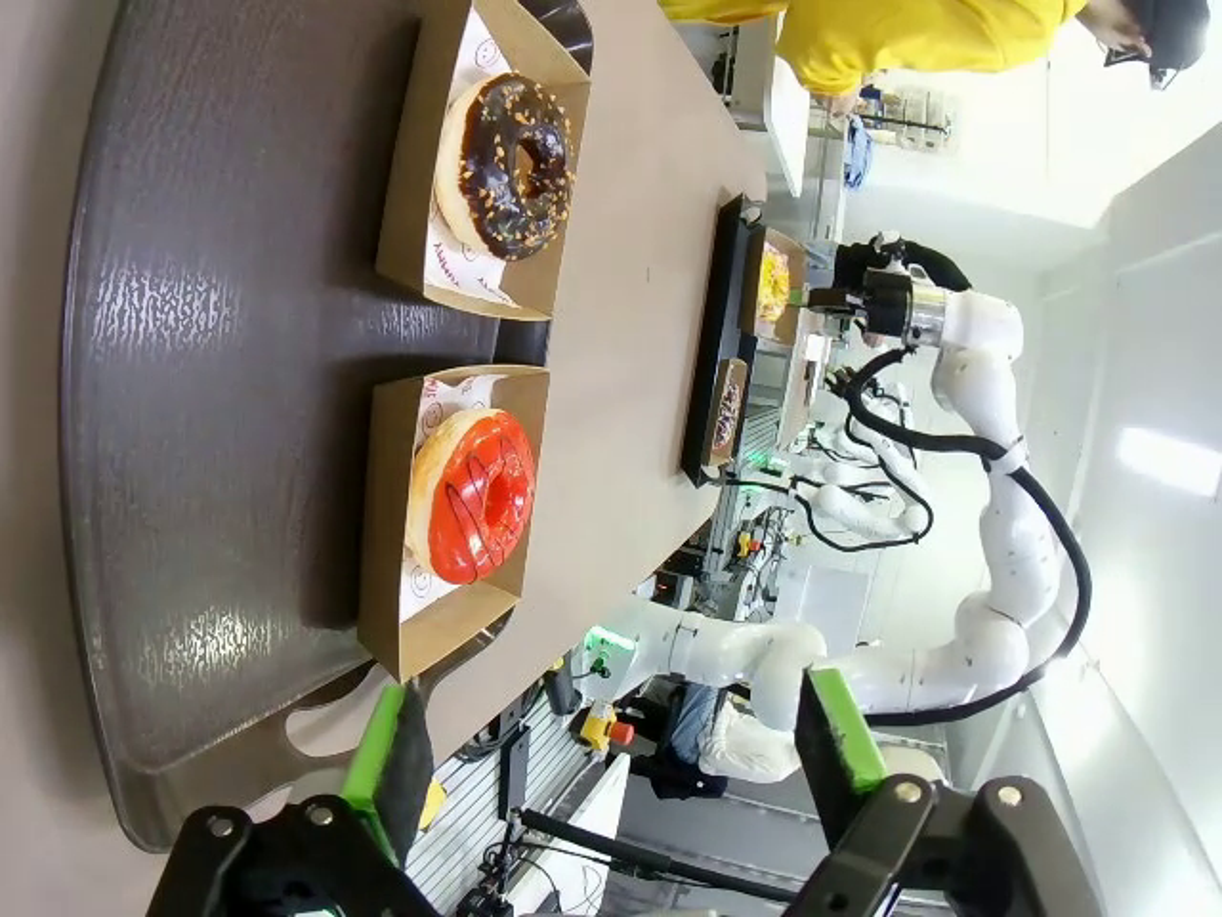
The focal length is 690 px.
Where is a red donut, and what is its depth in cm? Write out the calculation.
Location: (472, 472)
Opposite edges: (461, 584), (481, 409)
Size in the image = sqrt((481 - 461)^2 + (584 - 409)^2) = 176 px
Physical size ≈ 8.9 cm
Depth = focal length * physical size / size in the image = 690 * 8.9 / 176 = 34.9 cm
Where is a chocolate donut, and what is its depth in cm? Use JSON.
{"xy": [503, 180], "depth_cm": 29.2}
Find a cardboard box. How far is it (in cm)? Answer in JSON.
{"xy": [430, 635], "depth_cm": 34.4}
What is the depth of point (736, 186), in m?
0.87
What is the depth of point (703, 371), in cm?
85.7
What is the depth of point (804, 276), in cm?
92.8
